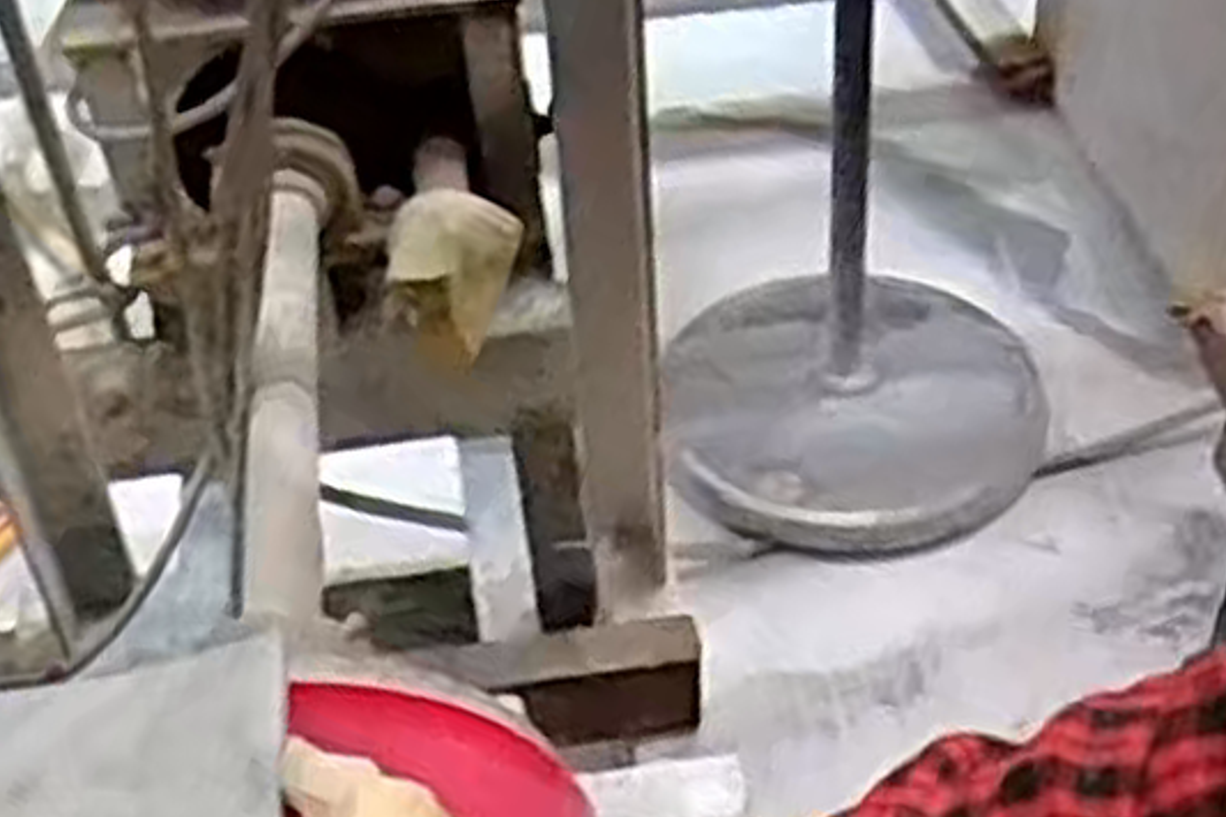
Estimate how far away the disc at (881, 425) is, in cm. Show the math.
Opposite edges: (663, 415), (1048, 415)
Real size ≈ 40.3 cm
Apparent size = 1048 - 663 = 385 px
Focal length ≈ 1690 px
Depth = focal length · real size / apparent size = 1690 · 40.3 / 385 = 176.9 cm
